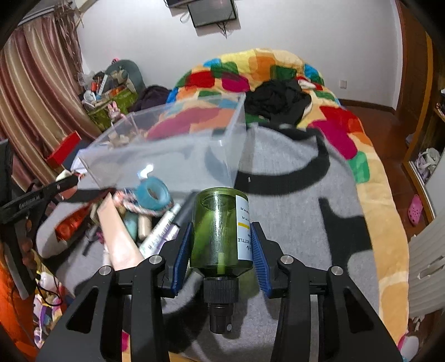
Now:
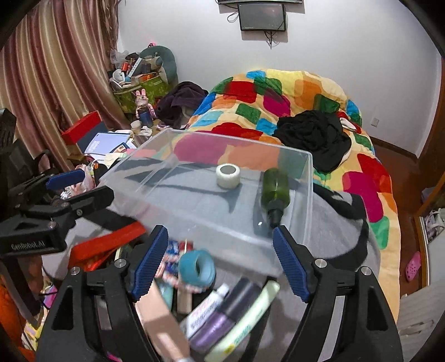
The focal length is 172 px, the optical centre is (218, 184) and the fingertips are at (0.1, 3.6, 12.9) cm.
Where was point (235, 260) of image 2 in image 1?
[190, 189]
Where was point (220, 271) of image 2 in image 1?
[178, 200]
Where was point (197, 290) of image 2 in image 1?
[155, 213]
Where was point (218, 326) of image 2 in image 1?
[170, 237]
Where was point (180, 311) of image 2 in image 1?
[140, 235]
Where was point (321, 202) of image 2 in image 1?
[268, 132]
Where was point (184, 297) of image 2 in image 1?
[143, 221]
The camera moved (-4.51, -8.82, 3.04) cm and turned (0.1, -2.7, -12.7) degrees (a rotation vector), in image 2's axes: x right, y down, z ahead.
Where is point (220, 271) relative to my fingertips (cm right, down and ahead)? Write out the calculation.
Match in image 1: (178, 200)
Lens distortion: too large to triangulate
Depth by eye ≈ 17.7 cm
Right of the camera ≈ 0.2 cm
Down from the camera ≈ 9.8 cm
From the fingertips = (right, down, depth) - fingertips = (0.2, 9.8, 17.7) - (0.1, 3.6, 12.9) = (0.1, 6.2, 4.8) cm
If I closed now, would that point be between the fingertips? no
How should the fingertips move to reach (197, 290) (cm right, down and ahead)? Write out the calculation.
Match in image 1: (155, 213)
Lens distortion: too large to triangulate
Depth by eye ≈ 14.6 cm
Right of the camera ≈ -2.1 cm
Down from the camera ≈ 10.4 cm
From the fingertips = (right, down, depth) - fingertips = (-2.1, 10.4, 14.6) - (0.1, 3.6, 12.9) = (-2.2, 6.8, 1.7) cm
If I closed now, would that point be between the fingertips? no
